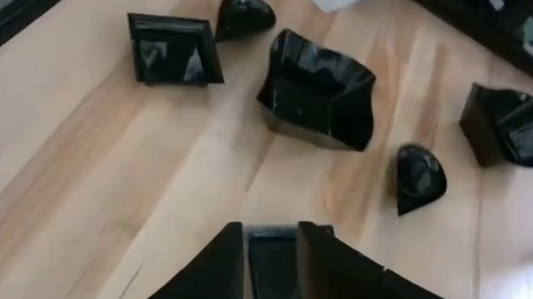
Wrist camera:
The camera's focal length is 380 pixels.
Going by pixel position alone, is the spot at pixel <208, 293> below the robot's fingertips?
Yes

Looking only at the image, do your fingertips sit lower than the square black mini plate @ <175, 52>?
Yes

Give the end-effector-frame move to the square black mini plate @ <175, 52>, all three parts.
Left: 58 millimeters; up: 45 millimeters; forward: 191 millimeters

